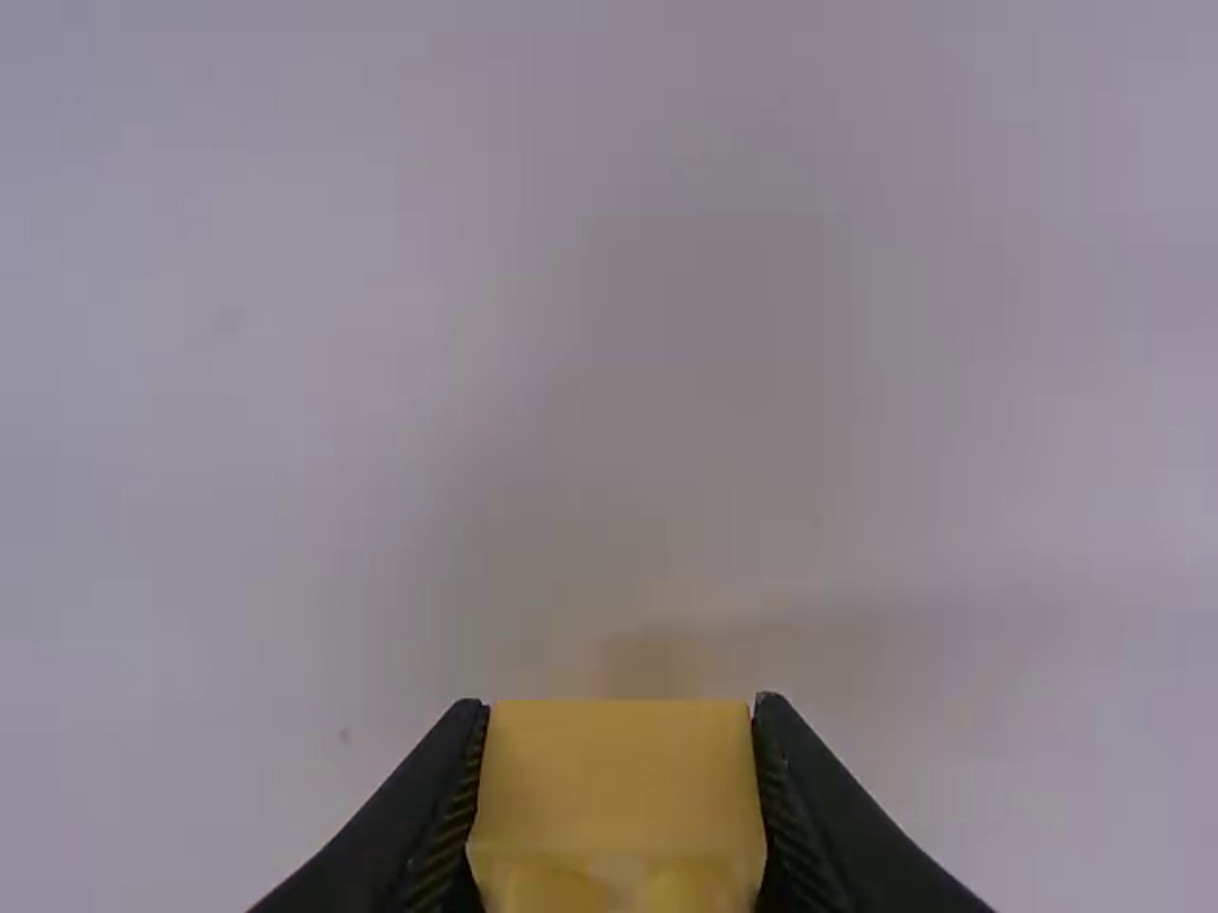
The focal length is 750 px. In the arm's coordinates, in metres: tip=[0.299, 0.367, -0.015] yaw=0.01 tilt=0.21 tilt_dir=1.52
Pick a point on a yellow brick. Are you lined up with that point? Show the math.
Yellow brick: pixel (615, 778)
Spot straight below the gripper: (616, 738)
Gap right in the image ~ 0.000 m
Gap up in the image ~ 0.003 m
Image right, in the arm's axes = (cos(yaw), sin(yaw)) = (cos(0.01), sin(0.01)) = (1.000, 0.010)
Image up, in the arm's axes = (-sin(yaw), cos(yaw)) = (-0.010, 1.000)
Move = gap right * image right + gap up * image up = 0.000 * (1.000, 0.010) + 0.003 * (-0.010, 1.000) = (0.000, 0.003) m
New position = tip + move = (0.299, 0.367) + (0.000, 0.003) = (0.299, 0.370) m
Length of the move = sqrt(0.000**2 + 0.003**2) = 0.003 m
Lined up (within 0.02 m)? 0.003 < 0.02, so yes
